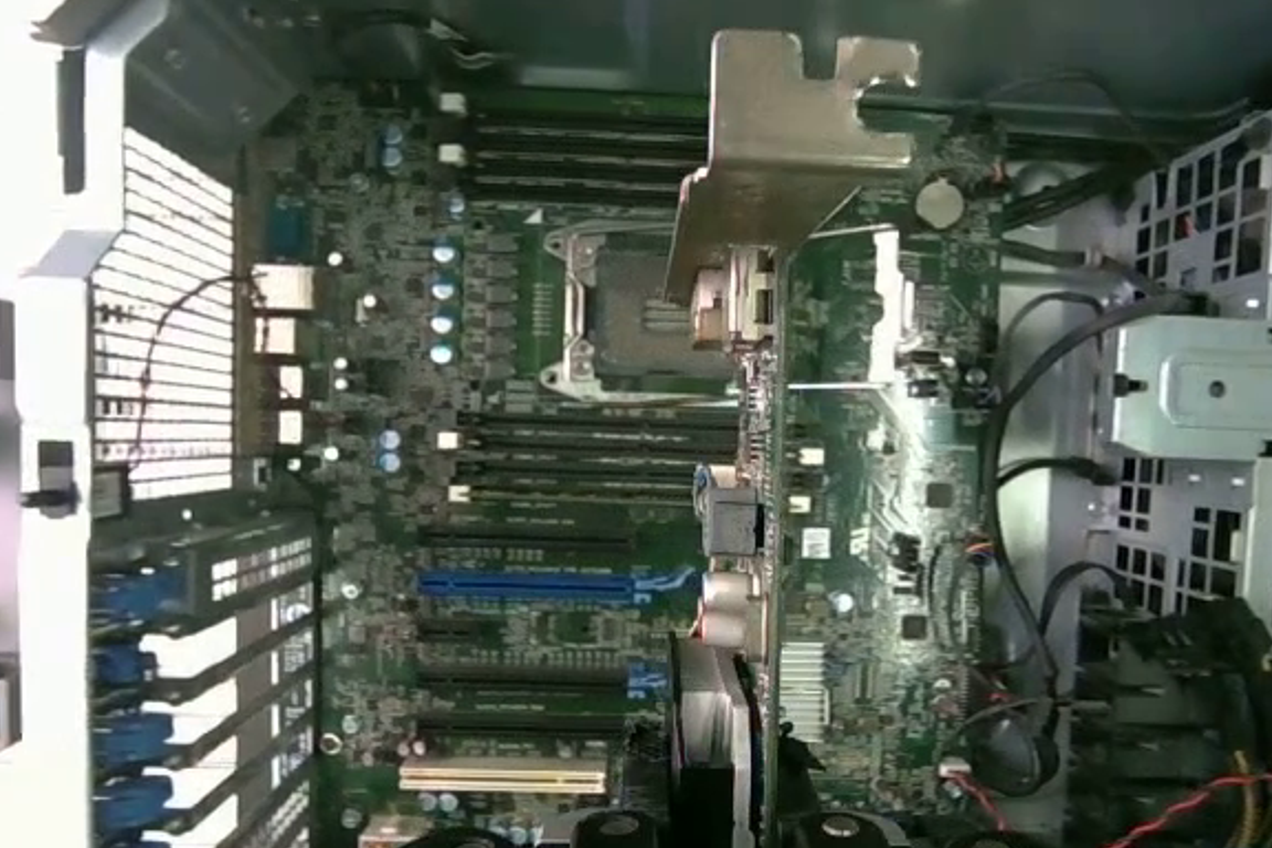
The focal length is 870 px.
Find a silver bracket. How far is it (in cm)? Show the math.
Location: (1217, 391)
Edges: (1234, 460), (1241, 321)
Apparent size = sqrt((1241 - 1234)**2 + (460 - 321)**2) = 139 px
Actual size ~ 4.8 cm
Distance = focal length * actual size / apparent size = 870 * 4.8 / 139 = 30.0 cm
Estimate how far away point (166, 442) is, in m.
0.279
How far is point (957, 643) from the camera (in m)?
0.375
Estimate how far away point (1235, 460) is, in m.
0.299
